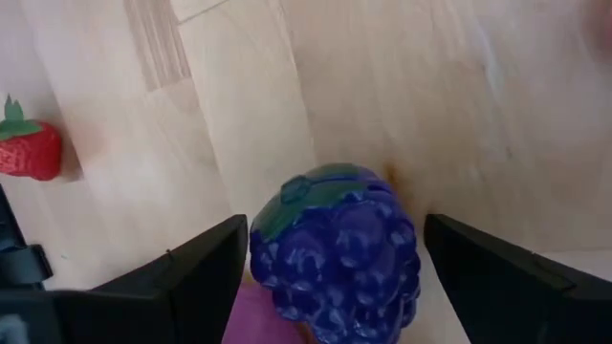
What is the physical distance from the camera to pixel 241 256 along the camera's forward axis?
9.6 cm

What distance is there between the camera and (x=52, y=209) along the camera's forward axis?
0.195m

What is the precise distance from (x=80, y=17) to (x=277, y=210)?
138 millimetres

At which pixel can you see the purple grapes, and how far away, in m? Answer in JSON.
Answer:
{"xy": [335, 250], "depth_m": 0.077}

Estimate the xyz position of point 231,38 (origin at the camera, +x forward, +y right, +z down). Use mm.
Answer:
(117, -29, -51)

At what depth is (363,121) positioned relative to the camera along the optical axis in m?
0.107

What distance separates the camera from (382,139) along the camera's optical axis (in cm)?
10.6

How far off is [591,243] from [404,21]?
8.7 cm

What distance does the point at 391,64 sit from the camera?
9.9 centimetres

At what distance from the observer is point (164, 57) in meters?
0.131

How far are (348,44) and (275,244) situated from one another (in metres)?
0.068

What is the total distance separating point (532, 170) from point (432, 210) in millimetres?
31

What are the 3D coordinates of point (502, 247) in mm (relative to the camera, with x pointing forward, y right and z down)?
(76, 48, 18)

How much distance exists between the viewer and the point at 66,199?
18.5 centimetres

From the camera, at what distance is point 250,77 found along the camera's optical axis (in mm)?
119

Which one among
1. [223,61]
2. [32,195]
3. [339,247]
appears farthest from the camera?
[32,195]

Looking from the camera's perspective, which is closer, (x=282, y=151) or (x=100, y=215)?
(x=282, y=151)

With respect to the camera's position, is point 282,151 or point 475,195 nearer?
point 475,195
